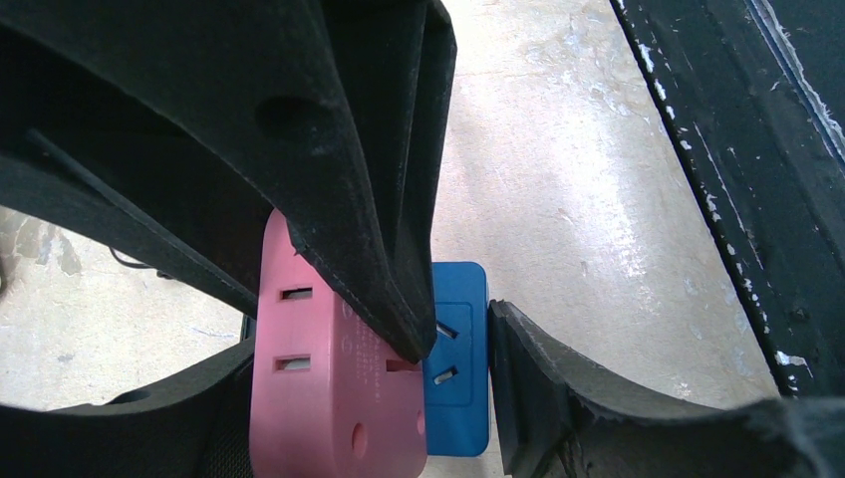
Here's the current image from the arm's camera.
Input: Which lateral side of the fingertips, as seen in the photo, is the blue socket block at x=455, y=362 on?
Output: right
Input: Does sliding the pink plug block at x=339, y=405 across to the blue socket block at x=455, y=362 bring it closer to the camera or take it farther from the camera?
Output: farther
